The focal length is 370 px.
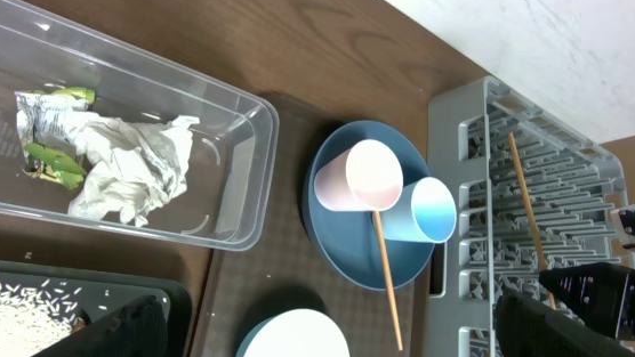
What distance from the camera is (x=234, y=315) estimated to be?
0.369 meters

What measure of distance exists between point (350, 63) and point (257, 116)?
241mm

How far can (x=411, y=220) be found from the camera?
407 mm

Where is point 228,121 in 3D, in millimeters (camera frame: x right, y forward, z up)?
(-85, 360, 55)

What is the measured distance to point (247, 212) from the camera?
1.048 feet

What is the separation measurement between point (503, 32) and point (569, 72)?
7.07 inches

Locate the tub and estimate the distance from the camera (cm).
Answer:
(246, 193), 33.4 cm

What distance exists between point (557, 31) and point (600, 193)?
314 millimetres

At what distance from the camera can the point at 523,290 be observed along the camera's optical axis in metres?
0.616

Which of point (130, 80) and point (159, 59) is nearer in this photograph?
point (159, 59)

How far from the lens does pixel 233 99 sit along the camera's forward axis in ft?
1.060

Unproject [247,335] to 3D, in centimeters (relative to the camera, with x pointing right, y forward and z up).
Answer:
(-6.8, 35.9, -15.3)

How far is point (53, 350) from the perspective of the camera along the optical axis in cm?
6.7

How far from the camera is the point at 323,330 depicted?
1.234 ft

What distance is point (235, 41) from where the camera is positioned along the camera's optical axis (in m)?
0.435

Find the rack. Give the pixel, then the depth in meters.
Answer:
(475, 124), 0.523 meters

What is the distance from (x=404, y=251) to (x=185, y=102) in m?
0.314

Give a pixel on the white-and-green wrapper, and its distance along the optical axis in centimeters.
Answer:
(110,163), 30.7 centimeters

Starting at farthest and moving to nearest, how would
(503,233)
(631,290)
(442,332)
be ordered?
1. (503,233)
2. (442,332)
3. (631,290)

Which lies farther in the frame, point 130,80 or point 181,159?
point 181,159
